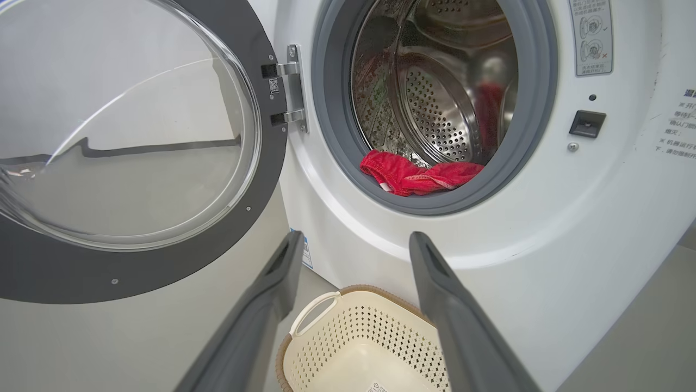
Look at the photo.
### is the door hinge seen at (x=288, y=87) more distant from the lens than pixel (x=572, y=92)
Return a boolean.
True

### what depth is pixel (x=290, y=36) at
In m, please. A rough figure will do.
Roughly 0.42 m

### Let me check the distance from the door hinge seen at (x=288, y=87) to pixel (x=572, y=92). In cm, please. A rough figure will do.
Roughly 38 cm

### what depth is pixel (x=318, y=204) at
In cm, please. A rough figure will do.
Roughly 53 cm

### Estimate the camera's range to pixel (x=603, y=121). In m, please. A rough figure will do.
Roughly 0.22 m

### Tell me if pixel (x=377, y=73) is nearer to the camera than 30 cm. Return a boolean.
False

